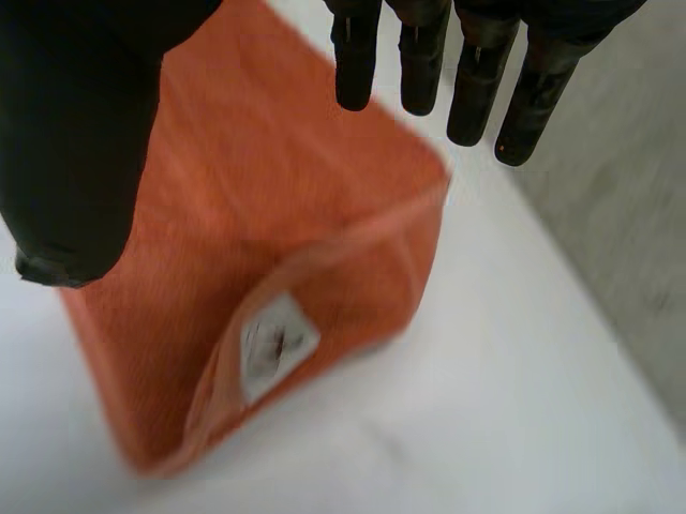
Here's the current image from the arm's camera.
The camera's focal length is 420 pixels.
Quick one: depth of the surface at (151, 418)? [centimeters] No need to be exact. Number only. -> 18
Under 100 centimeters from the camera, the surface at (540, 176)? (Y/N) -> Y
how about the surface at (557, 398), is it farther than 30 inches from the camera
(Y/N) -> N
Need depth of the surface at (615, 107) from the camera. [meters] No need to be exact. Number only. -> 0.61
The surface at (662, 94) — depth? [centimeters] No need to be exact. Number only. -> 57
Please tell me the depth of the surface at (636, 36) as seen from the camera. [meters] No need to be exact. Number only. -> 0.59
